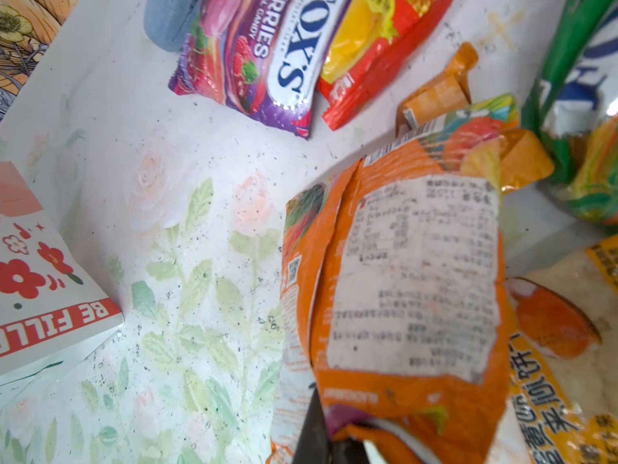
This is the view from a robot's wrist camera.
**Which one is farther, camera-wise: the spot at (168, 63) or the spot at (32, 43)?**
the spot at (32, 43)

**What distance separates the spot at (303, 433) from the camera, in millimetres?**
67 mm

**Does the spot at (21, 278) fall at a range of less than 500 mm from the camera?**
yes

**Which one is farther, camera-wise: the spot at (126, 167) or the spot at (177, 424)?**
the spot at (126, 167)

**Depth estimate for the spot at (191, 81), please. Measure in millimetres.**
247 mm

**How far apart are the spot at (21, 278) and the spot at (32, 43) in real space, point to point, in millimetres?**
479 mm

